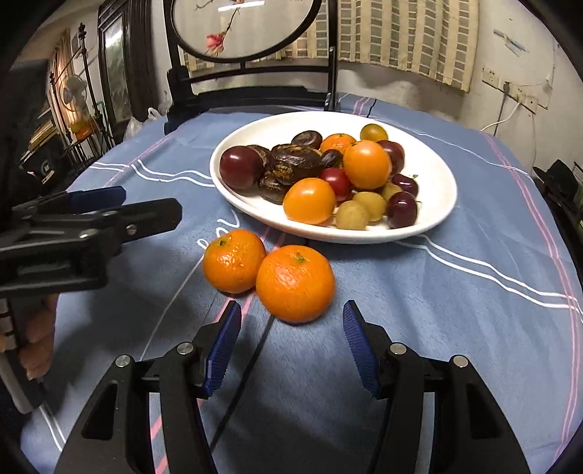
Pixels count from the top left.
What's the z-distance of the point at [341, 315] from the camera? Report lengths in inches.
5.2 in.
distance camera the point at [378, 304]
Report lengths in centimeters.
13.4 cm.
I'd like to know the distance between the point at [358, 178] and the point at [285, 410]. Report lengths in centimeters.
16.0 cm.
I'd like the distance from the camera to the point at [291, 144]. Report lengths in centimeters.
17.3 cm.
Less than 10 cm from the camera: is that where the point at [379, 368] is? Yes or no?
Yes.
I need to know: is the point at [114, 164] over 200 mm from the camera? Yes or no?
Yes.
